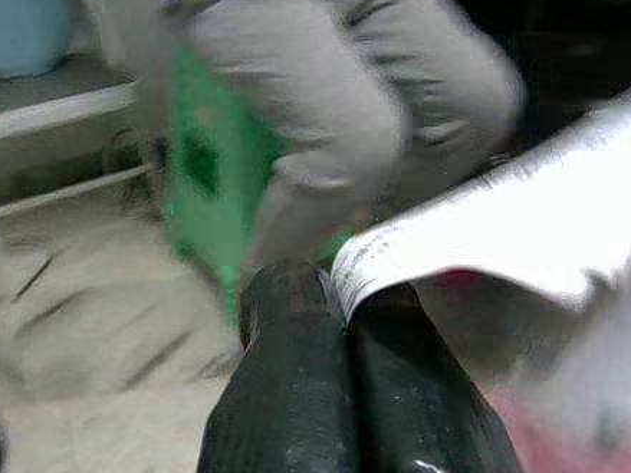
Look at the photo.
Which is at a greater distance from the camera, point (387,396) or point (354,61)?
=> point (354,61)
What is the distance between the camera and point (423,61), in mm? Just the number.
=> 810
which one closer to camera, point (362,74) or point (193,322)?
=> point (362,74)
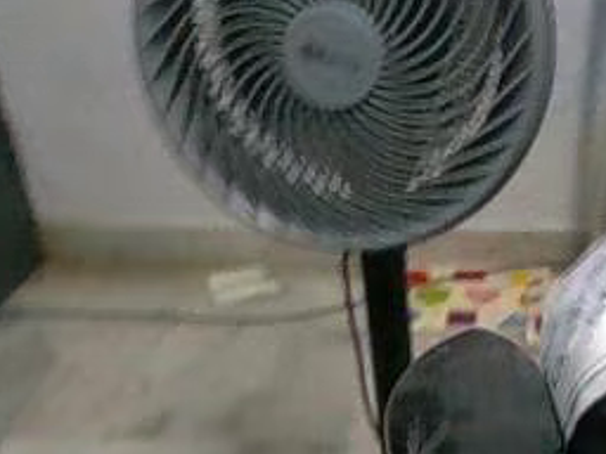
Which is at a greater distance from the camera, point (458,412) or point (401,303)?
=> point (401,303)
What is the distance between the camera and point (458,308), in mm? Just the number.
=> 1422
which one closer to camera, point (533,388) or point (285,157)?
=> point (533,388)
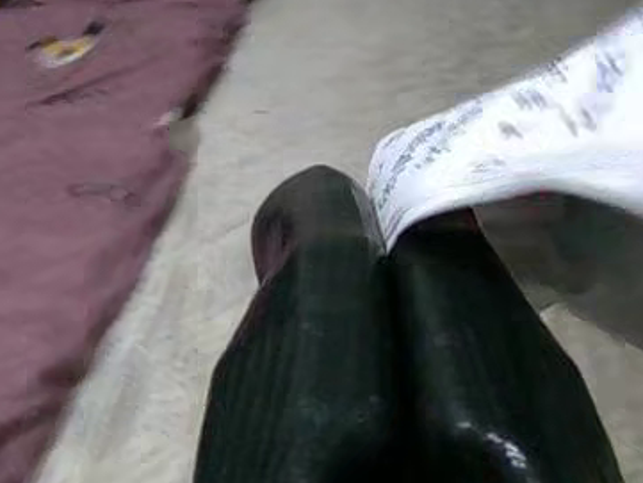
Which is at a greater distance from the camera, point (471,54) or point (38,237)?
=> point (471,54)
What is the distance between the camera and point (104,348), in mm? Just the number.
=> 611
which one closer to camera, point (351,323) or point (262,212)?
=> point (351,323)
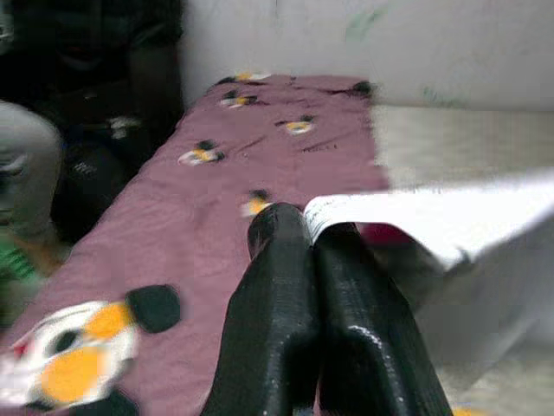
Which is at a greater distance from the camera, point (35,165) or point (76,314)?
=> point (35,165)
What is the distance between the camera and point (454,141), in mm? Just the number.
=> 1020
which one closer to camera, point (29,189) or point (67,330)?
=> point (67,330)
